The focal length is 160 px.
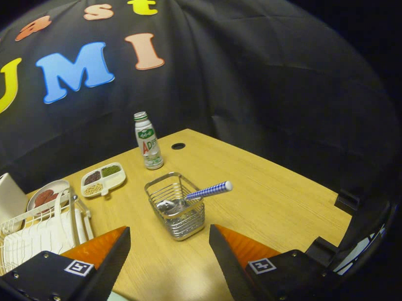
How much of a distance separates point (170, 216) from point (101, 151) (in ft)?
2.18

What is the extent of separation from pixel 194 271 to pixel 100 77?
876mm

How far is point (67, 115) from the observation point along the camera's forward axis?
52.4 cm

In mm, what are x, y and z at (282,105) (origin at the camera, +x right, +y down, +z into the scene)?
(400, -253, 678)

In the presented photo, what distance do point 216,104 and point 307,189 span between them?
0.75 metres

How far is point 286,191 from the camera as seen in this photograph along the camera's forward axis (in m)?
0.34

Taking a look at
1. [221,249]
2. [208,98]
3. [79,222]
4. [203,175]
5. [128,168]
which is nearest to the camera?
[221,249]

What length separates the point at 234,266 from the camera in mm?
75

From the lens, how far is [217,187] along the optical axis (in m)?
0.21

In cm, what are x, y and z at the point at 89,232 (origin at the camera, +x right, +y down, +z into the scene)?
(-23.2, 20.0, 23.8)

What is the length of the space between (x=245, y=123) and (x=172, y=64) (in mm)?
562

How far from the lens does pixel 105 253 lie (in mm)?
72

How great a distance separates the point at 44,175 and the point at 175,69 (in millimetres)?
963

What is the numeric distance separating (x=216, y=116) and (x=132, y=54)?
2.070 feet

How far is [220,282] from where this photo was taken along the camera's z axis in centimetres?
16.0

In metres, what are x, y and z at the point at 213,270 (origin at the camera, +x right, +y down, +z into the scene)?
(0.032, 0.212, 0.184)

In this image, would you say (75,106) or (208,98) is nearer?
(75,106)

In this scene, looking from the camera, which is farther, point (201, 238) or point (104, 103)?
point (104, 103)

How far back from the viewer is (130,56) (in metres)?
0.64

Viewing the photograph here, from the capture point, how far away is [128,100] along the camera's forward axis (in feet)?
2.34

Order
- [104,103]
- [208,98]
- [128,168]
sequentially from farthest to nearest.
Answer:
1. [208,98]
2. [104,103]
3. [128,168]

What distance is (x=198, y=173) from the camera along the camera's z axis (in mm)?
463

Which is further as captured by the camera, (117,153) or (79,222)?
(117,153)
